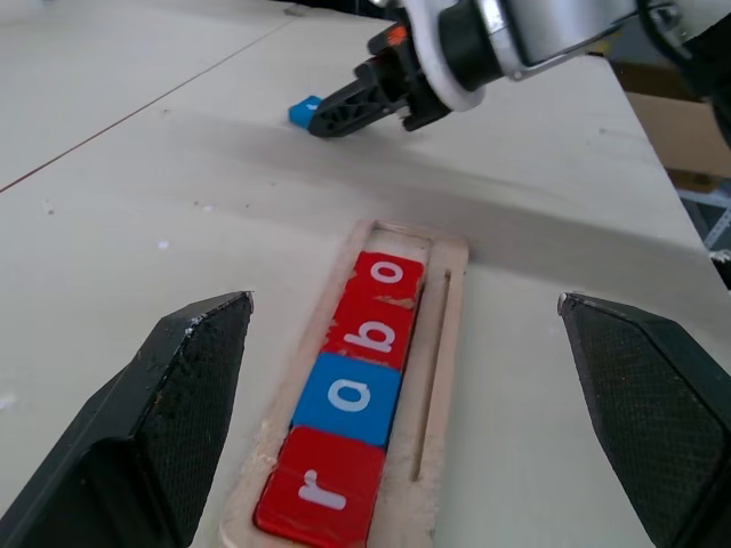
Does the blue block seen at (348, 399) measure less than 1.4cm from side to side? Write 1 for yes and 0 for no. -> 0
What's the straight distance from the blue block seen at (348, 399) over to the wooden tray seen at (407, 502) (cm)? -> 3.7cm.
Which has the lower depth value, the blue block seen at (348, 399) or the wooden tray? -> The wooden tray.
